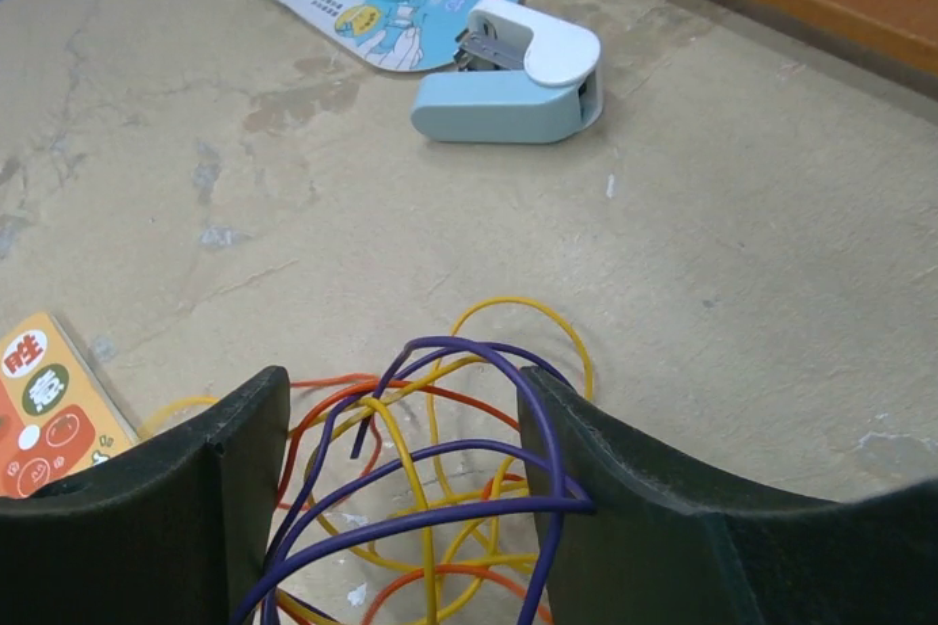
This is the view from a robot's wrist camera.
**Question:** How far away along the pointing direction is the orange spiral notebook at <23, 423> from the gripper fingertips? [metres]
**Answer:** 0.029 m from the fingertips.

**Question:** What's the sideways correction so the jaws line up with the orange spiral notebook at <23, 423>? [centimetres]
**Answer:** Just about 15.0 cm left.

